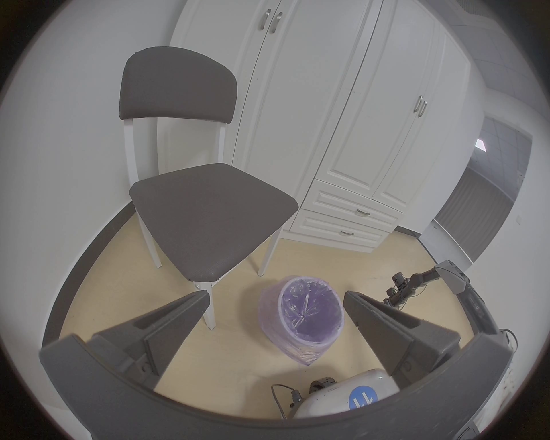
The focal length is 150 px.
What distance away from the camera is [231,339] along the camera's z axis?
0.449 meters

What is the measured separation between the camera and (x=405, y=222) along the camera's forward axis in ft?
5.498

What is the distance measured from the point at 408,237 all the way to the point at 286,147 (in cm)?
237.1

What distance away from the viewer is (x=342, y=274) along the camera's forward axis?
2.862 ft

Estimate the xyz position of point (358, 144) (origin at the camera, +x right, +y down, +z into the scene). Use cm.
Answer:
(40.1, -36.3, 60.7)

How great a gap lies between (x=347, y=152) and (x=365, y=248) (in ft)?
2.691

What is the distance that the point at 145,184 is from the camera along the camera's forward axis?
0.312m

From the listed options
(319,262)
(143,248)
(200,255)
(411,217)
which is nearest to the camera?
(200,255)

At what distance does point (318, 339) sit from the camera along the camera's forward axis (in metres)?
0.329

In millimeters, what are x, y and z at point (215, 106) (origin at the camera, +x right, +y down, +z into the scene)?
(-196, -378, 395)

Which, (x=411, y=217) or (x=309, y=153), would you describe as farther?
(x=411, y=217)

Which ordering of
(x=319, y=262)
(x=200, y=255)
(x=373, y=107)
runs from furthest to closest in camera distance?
(x=319, y=262) > (x=373, y=107) > (x=200, y=255)

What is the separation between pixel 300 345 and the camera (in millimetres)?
318

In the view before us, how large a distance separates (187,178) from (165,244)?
249 mm

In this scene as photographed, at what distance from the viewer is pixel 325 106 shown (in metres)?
0.508

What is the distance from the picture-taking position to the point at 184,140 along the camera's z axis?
55.8 centimetres

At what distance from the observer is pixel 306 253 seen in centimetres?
93.8

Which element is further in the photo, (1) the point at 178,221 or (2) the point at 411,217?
(2) the point at 411,217

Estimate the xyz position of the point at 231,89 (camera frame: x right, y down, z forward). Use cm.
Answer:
(-15.3, -46.1, 40.5)

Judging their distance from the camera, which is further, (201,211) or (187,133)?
(187,133)

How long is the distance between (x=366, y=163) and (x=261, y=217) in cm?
66.1

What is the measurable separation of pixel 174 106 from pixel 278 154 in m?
0.451

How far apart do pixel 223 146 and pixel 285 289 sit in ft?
2.061
